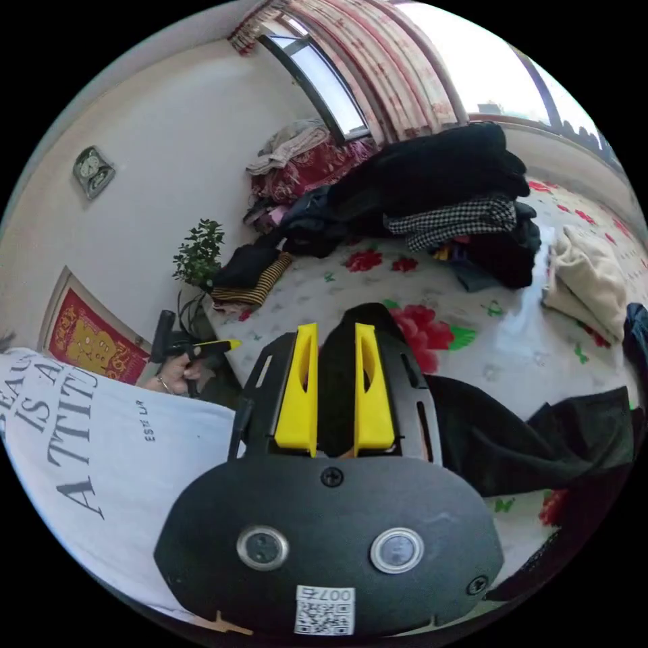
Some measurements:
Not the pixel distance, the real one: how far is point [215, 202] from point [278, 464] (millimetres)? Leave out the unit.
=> 1974
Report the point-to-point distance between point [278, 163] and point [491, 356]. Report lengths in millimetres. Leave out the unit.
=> 1755
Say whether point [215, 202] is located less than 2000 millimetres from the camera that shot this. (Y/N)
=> Y.
